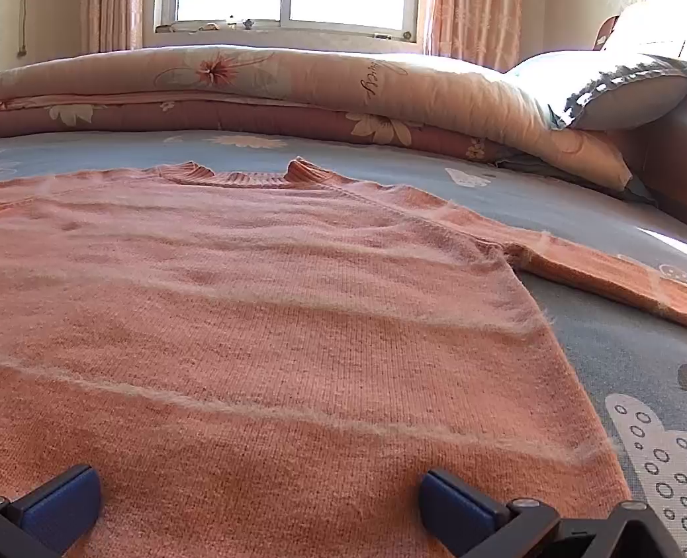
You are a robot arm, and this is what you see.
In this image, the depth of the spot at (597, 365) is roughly 24.8 centimeters.
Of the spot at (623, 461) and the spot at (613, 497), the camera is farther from the spot at (623, 461).
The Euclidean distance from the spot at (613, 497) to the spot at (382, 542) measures 8.6 centimeters.
